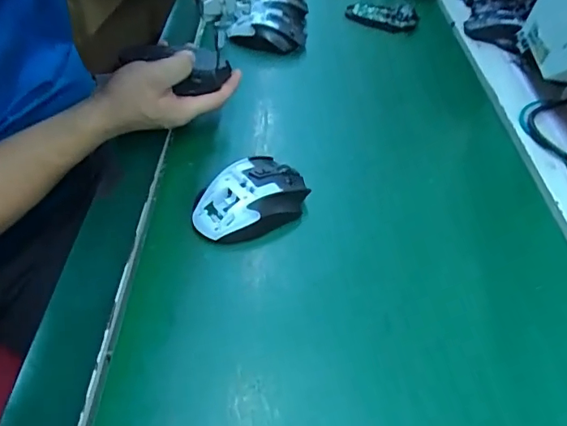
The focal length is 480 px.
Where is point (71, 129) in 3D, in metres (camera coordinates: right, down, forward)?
(-0.204, -0.081, 0.443)

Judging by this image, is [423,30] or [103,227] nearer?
[103,227]

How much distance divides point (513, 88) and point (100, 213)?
58.3 cm

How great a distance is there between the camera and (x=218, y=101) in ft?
1.676

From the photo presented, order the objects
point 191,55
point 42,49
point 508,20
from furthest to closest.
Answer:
point 508,20 → point 42,49 → point 191,55

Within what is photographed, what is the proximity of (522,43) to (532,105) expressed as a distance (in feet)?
0.448

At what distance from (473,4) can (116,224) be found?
759 mm

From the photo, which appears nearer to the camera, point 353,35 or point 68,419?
point 68,419

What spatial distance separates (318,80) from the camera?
2.104ft

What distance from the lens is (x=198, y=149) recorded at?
528 mm

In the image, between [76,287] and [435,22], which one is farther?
[435,22]

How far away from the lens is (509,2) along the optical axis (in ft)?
2.681

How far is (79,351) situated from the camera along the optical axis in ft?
1.087

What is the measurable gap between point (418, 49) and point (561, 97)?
0.694 feet

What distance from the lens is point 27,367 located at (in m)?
0.318

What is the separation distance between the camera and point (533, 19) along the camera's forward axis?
0.692 m

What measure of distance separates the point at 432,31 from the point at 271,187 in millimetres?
525

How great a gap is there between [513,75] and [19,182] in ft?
2.204

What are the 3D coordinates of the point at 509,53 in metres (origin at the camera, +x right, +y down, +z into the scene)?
(0.344, -0.244, 0.750)

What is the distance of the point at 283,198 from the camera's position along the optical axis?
1.421 feet

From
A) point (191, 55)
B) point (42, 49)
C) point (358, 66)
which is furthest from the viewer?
point (358, 66)

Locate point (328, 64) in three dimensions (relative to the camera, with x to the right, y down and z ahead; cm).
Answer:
(6.1, -21.0, 67.5)

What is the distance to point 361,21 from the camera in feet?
2.635
